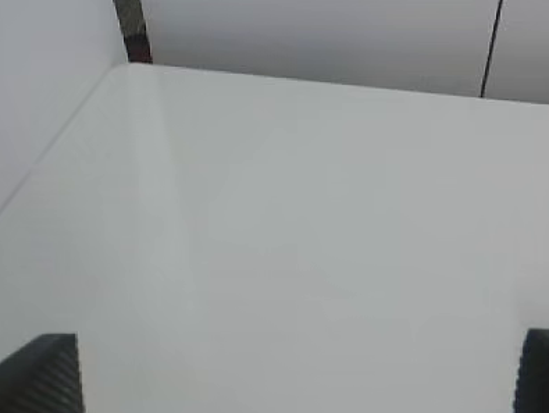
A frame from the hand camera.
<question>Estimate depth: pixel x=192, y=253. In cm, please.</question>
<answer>56.2 centimeters.</answer>
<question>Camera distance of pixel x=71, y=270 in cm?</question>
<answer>56.0 centimeters.</answer>
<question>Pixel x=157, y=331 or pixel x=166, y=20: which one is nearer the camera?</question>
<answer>Pixel x=157, y=331.</answer>
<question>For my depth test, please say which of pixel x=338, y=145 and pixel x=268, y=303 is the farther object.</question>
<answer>Pixel x=338, y=145.</answer>
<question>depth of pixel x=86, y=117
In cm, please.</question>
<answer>71.6 centimeters.</answer>
